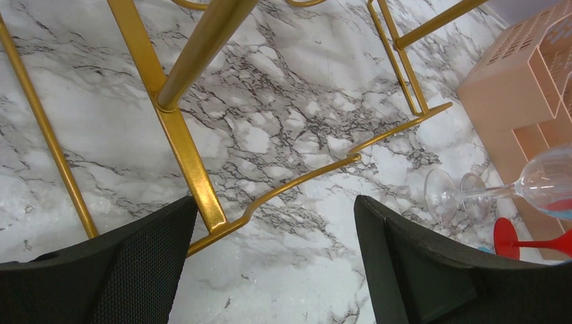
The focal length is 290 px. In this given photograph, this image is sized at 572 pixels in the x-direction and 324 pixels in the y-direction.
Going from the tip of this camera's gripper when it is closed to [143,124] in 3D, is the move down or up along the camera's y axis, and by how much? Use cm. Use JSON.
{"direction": "up", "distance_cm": 4.5}

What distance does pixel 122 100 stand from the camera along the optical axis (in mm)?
181

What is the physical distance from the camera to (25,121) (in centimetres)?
15.4

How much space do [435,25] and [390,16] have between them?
8.0 centimetres

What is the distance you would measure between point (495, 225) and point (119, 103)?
18.74 inches

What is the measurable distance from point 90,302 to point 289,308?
170 mm

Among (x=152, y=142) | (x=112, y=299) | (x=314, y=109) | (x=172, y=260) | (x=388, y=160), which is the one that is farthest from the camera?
(x=388, y=160)

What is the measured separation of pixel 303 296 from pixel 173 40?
8.34 inches

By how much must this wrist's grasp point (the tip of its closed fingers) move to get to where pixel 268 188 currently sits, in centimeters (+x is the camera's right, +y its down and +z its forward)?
(-0.9, -0.1, 7.6)

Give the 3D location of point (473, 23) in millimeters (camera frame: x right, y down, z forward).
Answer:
(332, -255, 517)

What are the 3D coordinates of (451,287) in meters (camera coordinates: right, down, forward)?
(0.036, 0.027, 0.063)

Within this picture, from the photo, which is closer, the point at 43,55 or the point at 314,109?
the point at 43,55

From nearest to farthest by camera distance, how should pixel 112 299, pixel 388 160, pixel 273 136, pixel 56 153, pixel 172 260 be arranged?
pixel 112 299 → pixel 172 260 → pixel 56 153 → pixel 273 136 → pixel 388 160

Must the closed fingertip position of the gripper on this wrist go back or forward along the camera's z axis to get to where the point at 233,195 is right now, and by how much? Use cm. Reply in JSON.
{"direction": "forward", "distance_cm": 6.0}

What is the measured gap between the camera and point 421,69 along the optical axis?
0.384 m

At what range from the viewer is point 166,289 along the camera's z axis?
0.111 meters

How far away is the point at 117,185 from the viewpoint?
0.171 m

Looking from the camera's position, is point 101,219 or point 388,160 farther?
point 388,160

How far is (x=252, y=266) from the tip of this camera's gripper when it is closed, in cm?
8.0

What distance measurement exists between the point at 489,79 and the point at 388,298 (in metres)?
0.406

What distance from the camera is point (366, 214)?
0.129m

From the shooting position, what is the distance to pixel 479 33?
52.2cm

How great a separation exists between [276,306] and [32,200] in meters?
0.160

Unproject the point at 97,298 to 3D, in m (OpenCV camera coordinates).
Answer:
(-0.047, 0.033, 0.072)

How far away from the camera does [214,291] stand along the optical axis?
0.618 feet

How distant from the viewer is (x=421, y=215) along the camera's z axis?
0.323 m

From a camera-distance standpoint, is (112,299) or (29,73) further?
(29,73)
